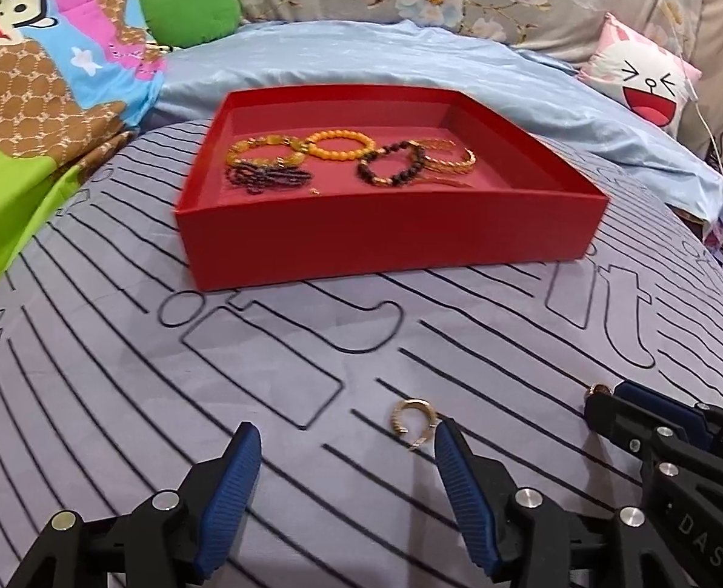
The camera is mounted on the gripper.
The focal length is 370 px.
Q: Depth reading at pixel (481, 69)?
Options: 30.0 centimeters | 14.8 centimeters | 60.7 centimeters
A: 60.7 centimeters
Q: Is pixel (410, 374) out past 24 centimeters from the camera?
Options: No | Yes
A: No
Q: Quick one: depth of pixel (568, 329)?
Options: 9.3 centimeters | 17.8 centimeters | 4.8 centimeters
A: 17.8 centimeters
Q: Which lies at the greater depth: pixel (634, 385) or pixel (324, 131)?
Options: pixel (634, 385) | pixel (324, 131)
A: pixel (324, 131)
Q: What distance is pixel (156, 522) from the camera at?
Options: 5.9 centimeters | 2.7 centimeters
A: 5.9 centimeters
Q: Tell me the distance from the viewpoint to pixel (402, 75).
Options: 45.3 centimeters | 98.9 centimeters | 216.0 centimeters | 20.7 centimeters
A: 45.3 centimeters
